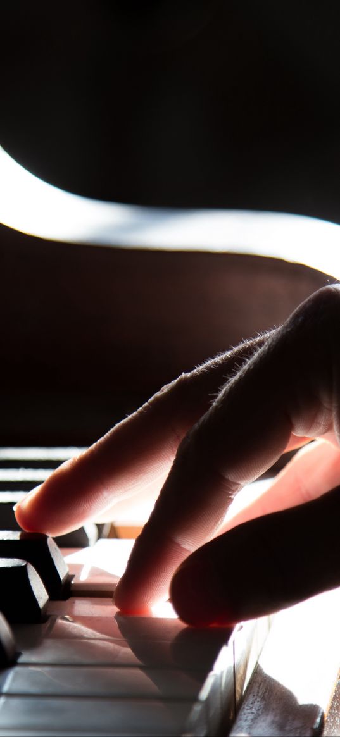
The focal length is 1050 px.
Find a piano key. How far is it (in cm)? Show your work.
Pixel: (119, 653)
Edges: (21, 652), (215, 655)
Size in the image = √((215 − 21)² + (655 − 652)²) = 194 px
Actual size ≈ 5.2 cm
Distance from the camera = focal length × actual size / size in the image = 1050 × 5.2 / 194 = 28.1 cm
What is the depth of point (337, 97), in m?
0.29
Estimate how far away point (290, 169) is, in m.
0.31
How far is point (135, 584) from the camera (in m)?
0.32
